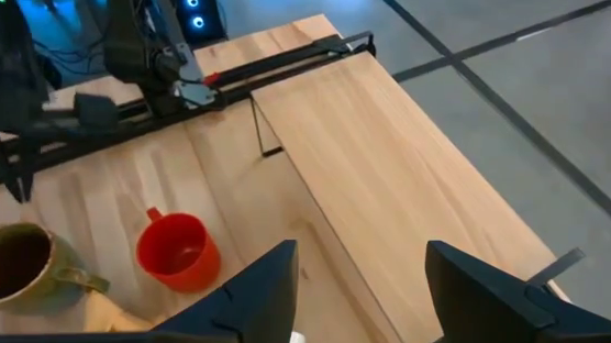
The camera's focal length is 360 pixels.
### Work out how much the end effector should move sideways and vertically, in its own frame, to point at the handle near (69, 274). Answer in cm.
Left by 31.9 centimetres, then down by 17.0 centimetres

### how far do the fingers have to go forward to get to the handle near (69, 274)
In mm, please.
250 millimetres

